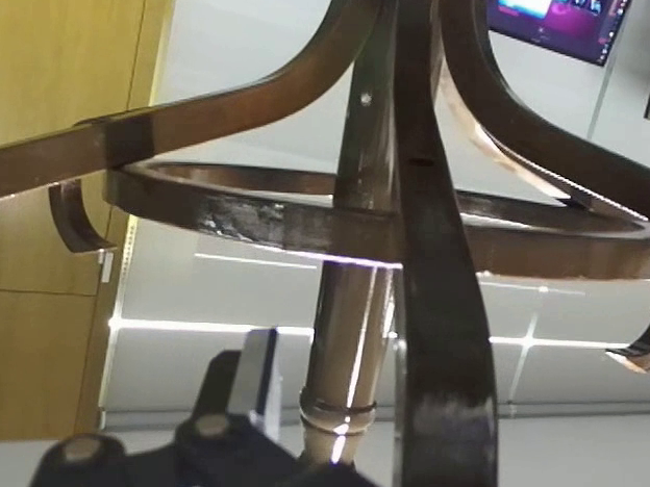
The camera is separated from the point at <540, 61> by 3.05 meters.
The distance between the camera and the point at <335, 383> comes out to 0.38 meters.
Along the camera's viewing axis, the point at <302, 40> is 2.54 meters out.
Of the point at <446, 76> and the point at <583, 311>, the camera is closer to the point at <446, 76>.
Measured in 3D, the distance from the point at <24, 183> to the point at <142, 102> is 2.05 meters.
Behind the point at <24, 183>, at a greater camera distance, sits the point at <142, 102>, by 1.95 meters.
